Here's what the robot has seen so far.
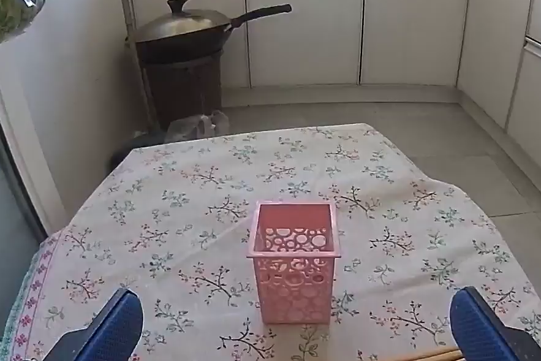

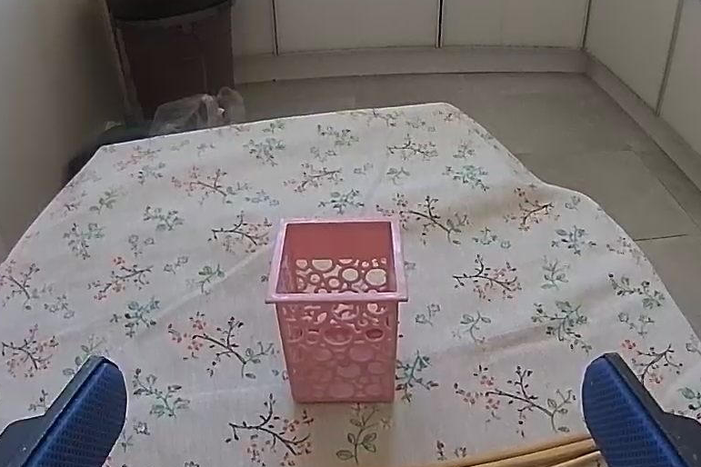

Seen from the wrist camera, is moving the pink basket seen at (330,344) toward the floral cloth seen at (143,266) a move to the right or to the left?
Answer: left
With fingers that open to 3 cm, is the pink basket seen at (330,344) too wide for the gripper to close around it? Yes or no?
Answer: yes
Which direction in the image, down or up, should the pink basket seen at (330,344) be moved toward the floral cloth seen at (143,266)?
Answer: up
